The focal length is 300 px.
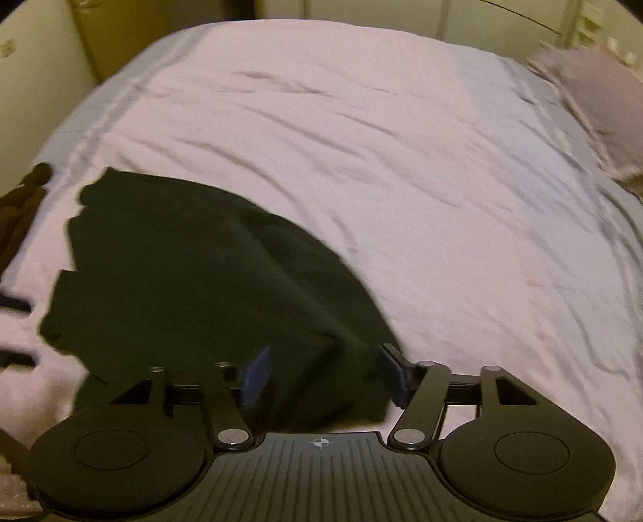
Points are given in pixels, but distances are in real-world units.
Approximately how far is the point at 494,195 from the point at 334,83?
0.412 meters

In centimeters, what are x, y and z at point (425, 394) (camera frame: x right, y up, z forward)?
(3.0, -3.2, 7.5)

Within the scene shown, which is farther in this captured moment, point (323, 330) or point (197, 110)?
point (197, 110)

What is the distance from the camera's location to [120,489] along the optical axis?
0.035 m

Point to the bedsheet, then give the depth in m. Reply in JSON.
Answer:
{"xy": [402, 161], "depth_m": 0.432}

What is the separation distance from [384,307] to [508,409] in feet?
0.857

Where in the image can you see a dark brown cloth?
(24, 209)

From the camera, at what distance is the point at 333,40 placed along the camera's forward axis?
66.7cm

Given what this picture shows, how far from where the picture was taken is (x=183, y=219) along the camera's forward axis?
14.85 inches

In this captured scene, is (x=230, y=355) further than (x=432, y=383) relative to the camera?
Yes

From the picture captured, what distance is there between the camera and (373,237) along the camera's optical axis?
0.365 metres

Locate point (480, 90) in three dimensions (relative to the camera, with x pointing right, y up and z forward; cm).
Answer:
(42.0, 48.7, 57.2)

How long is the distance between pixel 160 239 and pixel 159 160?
7.98 inches

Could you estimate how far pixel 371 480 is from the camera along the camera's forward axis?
0.045m

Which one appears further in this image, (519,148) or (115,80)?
(115,80)

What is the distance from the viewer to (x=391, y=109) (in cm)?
50.3

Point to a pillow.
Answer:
[594, 108]

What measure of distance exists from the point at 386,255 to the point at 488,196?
21.6 centimetres

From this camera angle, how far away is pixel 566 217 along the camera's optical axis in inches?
15.20

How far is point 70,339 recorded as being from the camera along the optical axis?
0.269 meters
